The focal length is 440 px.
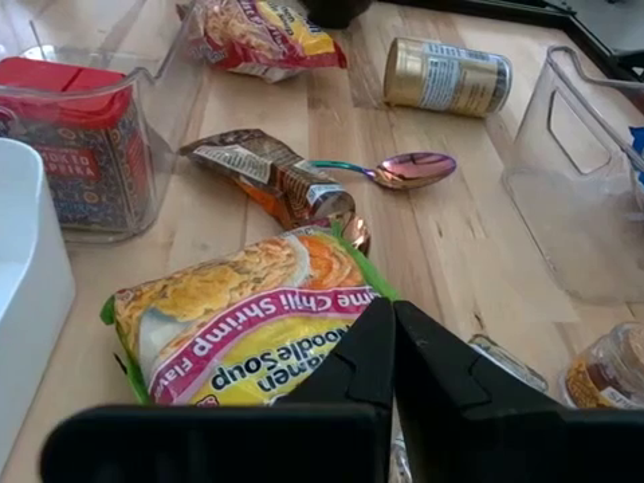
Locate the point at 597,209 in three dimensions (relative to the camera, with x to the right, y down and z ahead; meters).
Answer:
(0.236, -0.027, 0.356)

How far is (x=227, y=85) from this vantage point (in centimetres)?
40.8

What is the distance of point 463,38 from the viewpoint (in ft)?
1.86

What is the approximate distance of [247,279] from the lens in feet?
0.72

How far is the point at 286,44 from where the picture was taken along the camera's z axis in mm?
403

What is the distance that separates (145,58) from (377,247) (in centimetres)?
29.5

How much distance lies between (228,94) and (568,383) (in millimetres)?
347

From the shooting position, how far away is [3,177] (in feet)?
0.69

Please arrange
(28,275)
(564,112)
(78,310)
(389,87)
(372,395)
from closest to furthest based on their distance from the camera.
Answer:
(372,395) → (28,275) → (78,310) → (564,112) → (389,87)

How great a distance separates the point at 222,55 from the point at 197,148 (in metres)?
0.13

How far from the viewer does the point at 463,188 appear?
35.2cm

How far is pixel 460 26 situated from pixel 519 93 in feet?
0.57

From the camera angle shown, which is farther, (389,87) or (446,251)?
(389,87)

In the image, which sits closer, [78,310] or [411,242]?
[78,310]

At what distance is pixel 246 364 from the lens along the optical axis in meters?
0.18

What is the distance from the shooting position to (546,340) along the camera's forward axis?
261mm

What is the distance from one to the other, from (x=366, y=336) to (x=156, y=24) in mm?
492

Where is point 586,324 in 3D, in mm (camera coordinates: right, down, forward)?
(174, 54, 273)

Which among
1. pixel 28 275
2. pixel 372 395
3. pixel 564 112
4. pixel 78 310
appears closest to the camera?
pixel 372 395

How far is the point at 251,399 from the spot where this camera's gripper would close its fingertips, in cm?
9.1

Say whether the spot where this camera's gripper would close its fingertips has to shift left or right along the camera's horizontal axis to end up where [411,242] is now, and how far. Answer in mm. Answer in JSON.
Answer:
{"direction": "right", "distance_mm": 45}

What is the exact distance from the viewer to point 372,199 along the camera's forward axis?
328mm

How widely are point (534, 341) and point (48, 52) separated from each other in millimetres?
460

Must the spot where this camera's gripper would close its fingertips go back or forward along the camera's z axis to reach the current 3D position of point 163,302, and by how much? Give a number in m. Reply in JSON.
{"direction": "forward", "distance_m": 0.098}

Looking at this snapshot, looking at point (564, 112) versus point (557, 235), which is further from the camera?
point (557, 235)

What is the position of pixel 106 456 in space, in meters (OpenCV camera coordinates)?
(-0.017, 0.017, 0.036)

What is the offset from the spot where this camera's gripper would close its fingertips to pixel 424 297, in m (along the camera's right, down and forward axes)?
(0.047, 0.016, 0.164)
